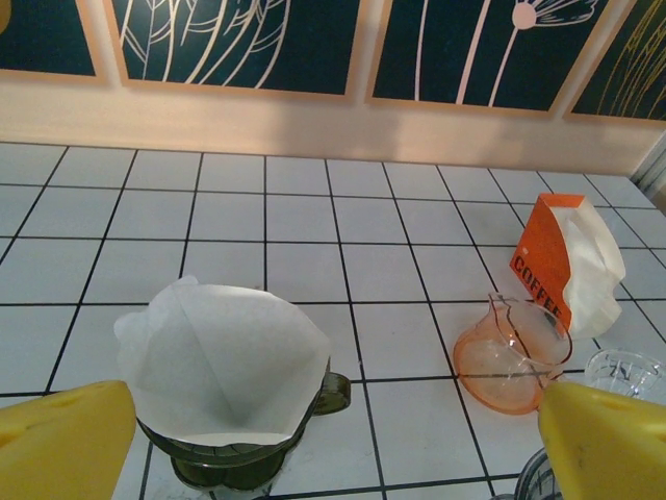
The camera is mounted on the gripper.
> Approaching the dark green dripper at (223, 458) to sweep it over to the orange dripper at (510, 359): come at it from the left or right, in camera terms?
left
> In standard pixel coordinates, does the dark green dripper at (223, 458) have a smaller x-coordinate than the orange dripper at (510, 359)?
yes
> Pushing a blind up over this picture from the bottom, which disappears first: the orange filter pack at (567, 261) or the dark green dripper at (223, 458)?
the dark green dripper
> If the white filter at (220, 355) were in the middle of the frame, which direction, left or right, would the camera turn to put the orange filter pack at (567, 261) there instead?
right
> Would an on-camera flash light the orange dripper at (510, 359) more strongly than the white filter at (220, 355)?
no
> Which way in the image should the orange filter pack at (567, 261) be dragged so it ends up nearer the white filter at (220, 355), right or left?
left
